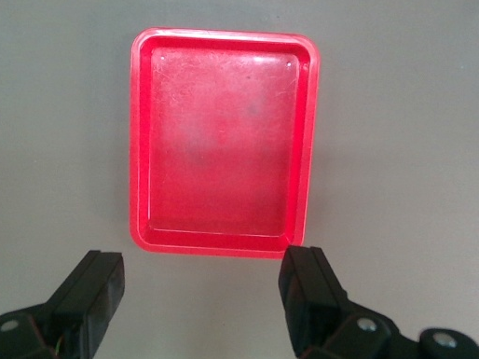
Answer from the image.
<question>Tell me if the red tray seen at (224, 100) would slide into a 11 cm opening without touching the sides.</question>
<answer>no</answer>
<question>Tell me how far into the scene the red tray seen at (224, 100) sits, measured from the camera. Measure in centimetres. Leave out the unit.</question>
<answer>54.1</answer>
